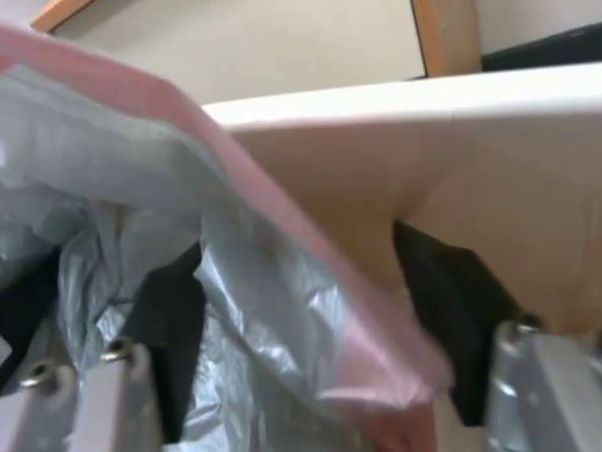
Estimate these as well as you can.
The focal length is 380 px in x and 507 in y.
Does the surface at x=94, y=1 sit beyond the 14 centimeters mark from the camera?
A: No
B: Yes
B

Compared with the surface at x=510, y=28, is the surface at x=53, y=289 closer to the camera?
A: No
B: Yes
B

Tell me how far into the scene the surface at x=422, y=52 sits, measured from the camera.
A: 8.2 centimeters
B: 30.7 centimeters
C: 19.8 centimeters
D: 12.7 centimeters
B

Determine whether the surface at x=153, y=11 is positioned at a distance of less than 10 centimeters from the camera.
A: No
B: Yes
A

